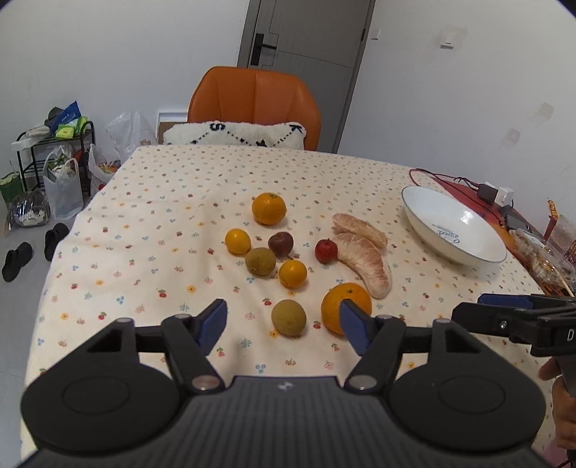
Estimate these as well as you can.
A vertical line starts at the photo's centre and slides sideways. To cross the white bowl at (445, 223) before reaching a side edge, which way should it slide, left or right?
right
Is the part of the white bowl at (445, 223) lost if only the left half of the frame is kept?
yes
